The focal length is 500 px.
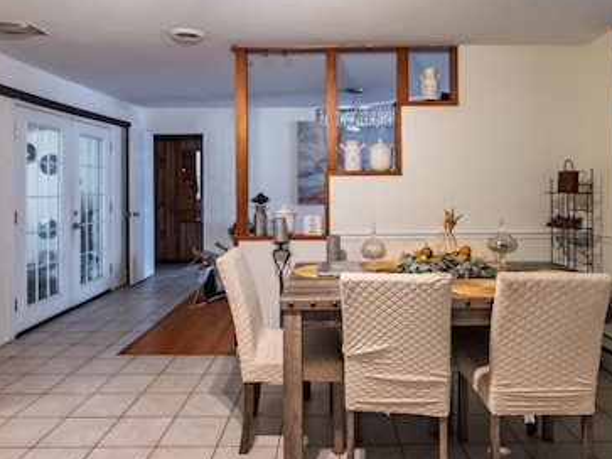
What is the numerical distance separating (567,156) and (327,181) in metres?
1.91

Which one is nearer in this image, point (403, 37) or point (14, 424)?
point (14, 424)

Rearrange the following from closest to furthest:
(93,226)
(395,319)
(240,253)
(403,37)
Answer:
(395,319)
(240,253)
(403,37)
(93,226)

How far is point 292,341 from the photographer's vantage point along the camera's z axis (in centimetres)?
222

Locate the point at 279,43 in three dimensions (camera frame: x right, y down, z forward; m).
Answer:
(-0.20, -1.43, 3.67)

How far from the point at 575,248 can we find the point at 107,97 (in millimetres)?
5186

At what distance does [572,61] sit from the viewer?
12.1 feet

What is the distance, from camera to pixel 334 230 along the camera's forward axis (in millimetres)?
3917

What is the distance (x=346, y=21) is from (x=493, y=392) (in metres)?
2.35

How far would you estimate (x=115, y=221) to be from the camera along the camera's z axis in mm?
6173

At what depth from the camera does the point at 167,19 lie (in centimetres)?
313

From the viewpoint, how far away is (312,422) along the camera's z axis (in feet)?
9.51

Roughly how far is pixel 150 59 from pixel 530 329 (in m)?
3.63

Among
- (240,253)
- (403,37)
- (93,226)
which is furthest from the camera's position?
(93,226)

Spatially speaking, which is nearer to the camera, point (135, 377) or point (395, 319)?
point (395, 319)

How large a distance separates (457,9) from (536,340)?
200 centimetres

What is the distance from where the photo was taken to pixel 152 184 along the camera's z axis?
707 centimetres

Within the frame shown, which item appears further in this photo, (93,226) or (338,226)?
(93,226)

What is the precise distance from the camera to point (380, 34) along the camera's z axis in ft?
11.2

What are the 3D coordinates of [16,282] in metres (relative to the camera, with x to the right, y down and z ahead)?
(-2.44, 0.42, 4.43)

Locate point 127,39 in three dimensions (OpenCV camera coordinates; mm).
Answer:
(-1300, -1399, 3586)

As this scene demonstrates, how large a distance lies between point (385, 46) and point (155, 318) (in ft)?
11.0

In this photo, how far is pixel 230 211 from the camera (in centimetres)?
709
